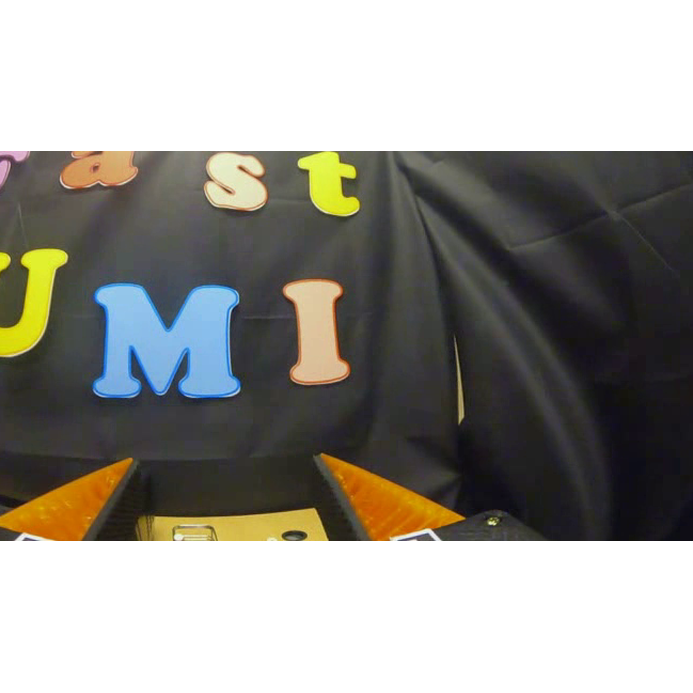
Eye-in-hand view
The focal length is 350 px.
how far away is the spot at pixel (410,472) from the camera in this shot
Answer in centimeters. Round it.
About 89 cm
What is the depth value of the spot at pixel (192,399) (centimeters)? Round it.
About 72 cm
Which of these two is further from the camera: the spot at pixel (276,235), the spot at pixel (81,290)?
The spot at pixel (276,235)
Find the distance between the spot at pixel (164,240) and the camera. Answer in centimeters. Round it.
About 73 cm
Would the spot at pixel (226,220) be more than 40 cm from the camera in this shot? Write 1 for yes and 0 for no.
1
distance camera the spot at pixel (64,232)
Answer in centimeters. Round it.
About 62 cm
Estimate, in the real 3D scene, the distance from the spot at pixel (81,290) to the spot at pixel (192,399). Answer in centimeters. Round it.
About 41 cm
